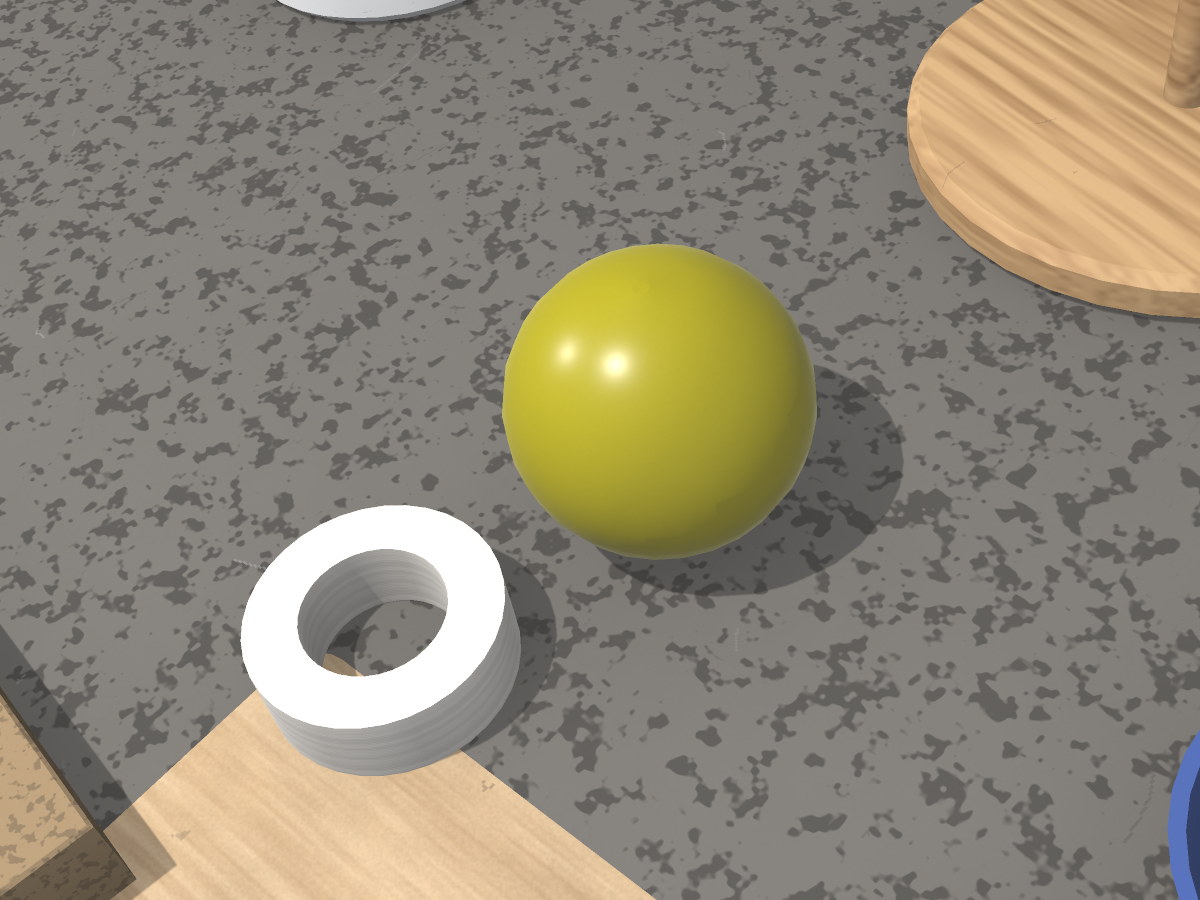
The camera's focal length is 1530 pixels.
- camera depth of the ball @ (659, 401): 0.293 meters
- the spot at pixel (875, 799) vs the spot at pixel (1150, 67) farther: The spot at pixel (1150, 67)
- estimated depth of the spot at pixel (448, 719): 0.308 meters
